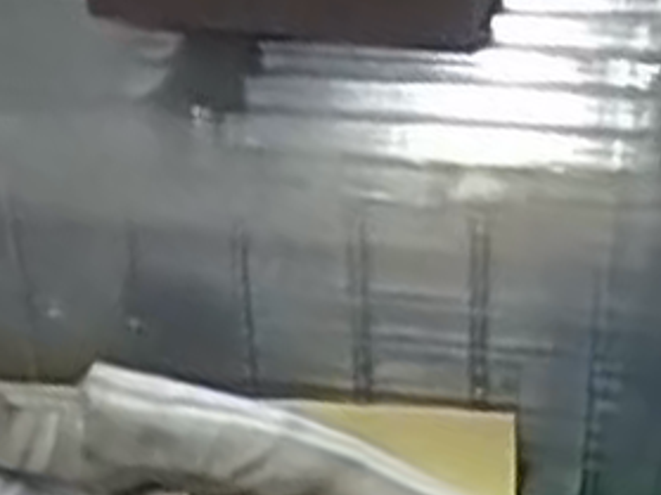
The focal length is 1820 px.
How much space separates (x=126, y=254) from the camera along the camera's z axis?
423 millimetres

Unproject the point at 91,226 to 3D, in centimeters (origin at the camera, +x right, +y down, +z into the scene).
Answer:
(-5.5, -0.5, 42.1)

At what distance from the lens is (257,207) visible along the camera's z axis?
0.411 m

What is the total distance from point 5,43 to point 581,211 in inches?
5.81

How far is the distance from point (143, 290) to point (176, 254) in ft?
0.044

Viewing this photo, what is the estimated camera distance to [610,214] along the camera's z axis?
0.391 metres

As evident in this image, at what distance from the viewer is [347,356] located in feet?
1.409

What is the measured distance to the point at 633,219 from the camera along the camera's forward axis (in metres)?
0.392

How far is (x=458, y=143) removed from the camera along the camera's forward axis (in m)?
0.408

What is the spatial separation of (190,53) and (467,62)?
65mm

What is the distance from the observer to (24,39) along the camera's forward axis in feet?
1.450

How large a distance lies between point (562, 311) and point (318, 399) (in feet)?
0.210

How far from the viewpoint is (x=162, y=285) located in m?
0.426

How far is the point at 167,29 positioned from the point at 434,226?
0.087m

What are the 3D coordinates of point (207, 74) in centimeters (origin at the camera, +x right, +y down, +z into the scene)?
(-2.8, -4.0, 42.1)

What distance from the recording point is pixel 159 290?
16.83 inches

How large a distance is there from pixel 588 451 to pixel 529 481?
0.061 ft

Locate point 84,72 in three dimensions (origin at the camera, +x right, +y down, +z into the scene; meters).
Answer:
(-0.058, -0.041, 0.431)
